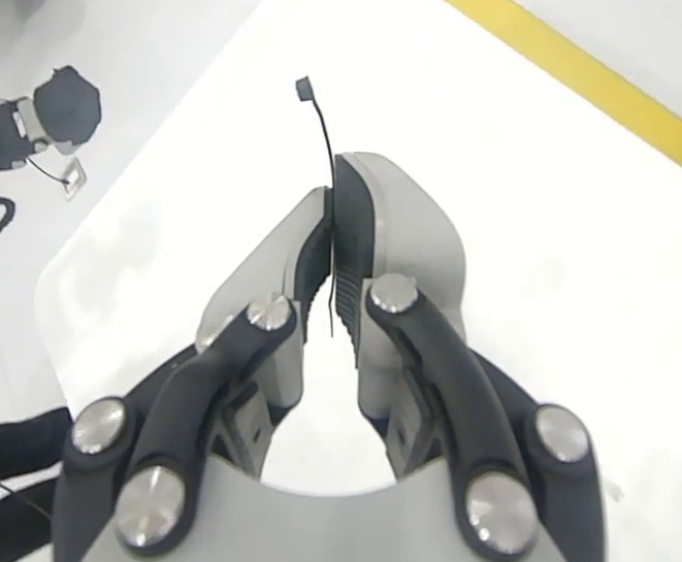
Q: What's the straight distance from the spot at (616, 151) over to the spot at (167, 453) in millimetres? A rough figure will do. Digits only.
A: 351
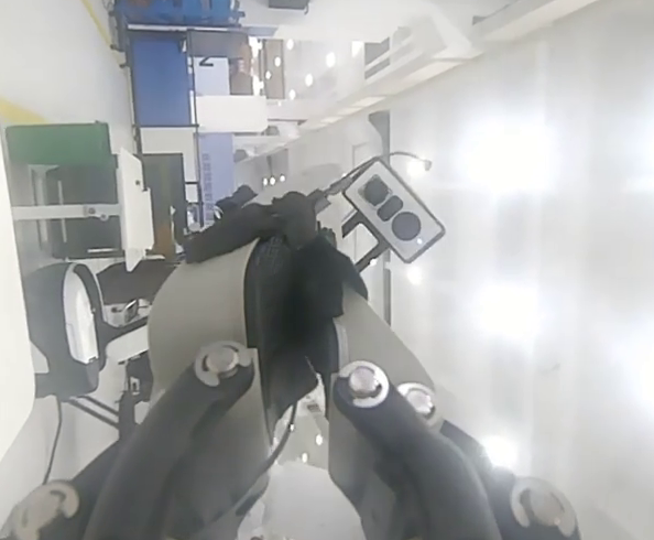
Q: What's the straight distance from the spot at (263, 127) over to the spot at (588, 173) in millimetres? A rough figure will do. Digits only.
A: 3676
